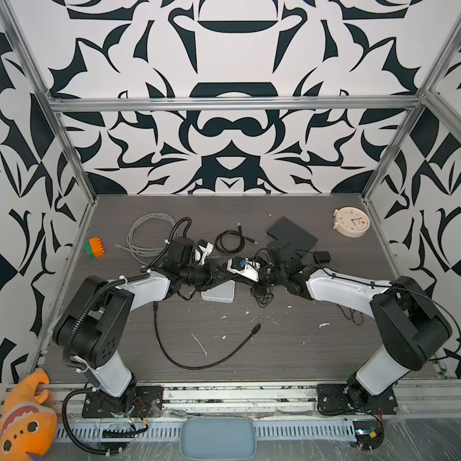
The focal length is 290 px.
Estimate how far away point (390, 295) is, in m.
0.51
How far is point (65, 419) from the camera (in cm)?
69.0
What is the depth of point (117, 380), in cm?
61.3
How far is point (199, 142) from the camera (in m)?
1.09
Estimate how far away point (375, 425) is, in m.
0.73
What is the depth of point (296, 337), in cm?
85.9
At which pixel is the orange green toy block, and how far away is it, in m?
(93, 247), 1.052 m
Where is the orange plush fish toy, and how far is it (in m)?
(26, 430), 0.633 m
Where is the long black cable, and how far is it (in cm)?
(155, 303), 92.3 cm
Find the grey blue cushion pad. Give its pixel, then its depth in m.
(202, 438), 0.680 m
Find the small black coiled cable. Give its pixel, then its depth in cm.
(232, 241), 109.6 cm
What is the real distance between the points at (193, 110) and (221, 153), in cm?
19.7
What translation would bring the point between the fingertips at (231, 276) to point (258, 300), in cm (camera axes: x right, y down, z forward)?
9.1, 8.4, 4.7
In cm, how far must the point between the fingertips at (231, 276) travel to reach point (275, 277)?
16.4
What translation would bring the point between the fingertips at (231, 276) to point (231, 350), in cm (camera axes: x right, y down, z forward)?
-0.1, 20.5, -4.4
